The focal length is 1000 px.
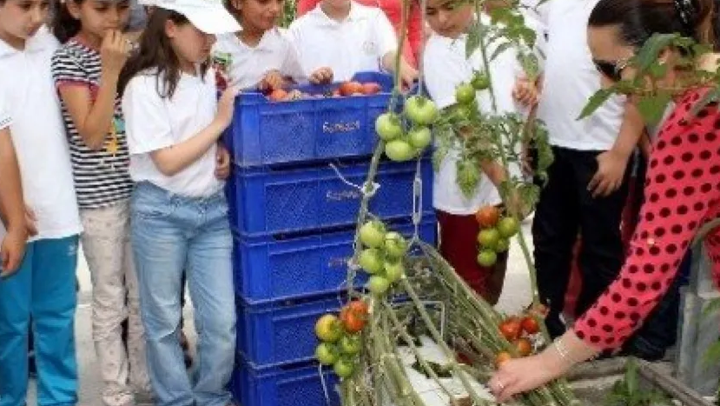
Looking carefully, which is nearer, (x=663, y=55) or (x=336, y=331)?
(x=663, y=55)

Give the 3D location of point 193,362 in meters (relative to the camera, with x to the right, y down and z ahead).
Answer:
(-0.61, 0.59, 3.66)

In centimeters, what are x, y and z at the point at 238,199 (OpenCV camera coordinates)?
(-36, -1, 297)

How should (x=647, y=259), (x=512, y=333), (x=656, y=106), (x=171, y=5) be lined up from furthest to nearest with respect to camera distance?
(x=171, y=5) > (x=512, y=333) > (x=647, y=259) > (x=656, y=106)

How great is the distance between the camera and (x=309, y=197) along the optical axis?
2.98 meters

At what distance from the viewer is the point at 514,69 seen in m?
3.51

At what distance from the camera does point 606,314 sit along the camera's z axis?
204 centimetres

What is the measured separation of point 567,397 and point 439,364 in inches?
13.8

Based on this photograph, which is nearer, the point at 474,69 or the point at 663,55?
the point at 663,55

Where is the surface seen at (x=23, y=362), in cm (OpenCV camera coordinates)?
(-104, 49, 306)

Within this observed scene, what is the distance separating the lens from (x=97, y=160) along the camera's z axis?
3007 millimetres

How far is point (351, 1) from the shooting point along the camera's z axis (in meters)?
3.87

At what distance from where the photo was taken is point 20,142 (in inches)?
113

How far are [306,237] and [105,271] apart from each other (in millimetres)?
644

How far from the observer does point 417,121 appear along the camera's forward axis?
2.52m

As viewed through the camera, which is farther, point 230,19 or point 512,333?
point 230,19

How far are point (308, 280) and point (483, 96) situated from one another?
36.2 inches

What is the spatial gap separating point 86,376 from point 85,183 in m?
0.96

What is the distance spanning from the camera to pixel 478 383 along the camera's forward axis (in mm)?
2359

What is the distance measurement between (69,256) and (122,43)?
0.70m

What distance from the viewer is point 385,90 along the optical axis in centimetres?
325

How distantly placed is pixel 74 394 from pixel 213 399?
46 centimetres

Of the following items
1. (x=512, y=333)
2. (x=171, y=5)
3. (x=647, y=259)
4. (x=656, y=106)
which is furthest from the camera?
(x=171, y=5)
